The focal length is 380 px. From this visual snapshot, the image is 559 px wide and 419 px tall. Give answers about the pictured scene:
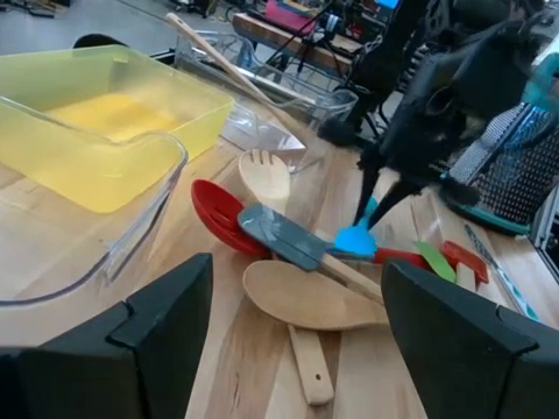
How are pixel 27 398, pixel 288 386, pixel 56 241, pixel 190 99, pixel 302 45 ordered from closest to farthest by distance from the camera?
pixel 27 398 < pixel 288 386 < pixel 56 241 < pixel 190 99 < pixel 302 45

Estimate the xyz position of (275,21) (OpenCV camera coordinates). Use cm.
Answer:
(-2.2, -92.7, 186.0)

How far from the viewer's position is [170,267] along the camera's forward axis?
308 mm

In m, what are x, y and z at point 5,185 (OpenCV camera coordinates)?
(-0.237, -0.021, 0.313)

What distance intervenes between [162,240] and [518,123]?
1.809 ft

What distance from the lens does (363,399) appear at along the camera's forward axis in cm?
27.0

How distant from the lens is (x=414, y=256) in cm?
43.2

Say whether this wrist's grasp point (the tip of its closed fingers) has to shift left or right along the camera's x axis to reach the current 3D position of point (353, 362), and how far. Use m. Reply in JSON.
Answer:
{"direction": "right", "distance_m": 0.052}

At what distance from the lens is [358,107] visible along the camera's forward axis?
716 mm

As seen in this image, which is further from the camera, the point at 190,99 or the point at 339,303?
the point at 190,99

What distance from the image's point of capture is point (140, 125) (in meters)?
0.488

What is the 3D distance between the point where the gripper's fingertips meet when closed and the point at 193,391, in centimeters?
16.4

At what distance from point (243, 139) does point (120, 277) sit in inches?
12.95

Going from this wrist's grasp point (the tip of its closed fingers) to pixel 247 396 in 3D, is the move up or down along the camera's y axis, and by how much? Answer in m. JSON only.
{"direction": "down", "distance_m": 0.101}

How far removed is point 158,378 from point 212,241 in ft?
0.941

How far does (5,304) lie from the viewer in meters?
0.230

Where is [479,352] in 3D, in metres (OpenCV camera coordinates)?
(0.035, 0.025, 0.067)

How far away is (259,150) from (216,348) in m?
0.291

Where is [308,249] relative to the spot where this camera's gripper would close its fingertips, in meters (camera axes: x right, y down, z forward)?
(0.020, 0.016, 0.233)

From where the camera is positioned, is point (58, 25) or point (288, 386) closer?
point (288, 386)

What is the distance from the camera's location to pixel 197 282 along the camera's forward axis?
87mm

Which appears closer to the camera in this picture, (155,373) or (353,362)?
(155,373)

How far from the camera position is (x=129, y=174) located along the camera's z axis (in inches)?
12.74

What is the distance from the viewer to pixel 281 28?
172.4 cm

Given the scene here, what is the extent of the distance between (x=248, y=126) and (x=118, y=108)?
0.200 m

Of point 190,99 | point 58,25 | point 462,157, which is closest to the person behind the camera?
point 190,99

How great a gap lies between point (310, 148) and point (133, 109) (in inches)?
10.90
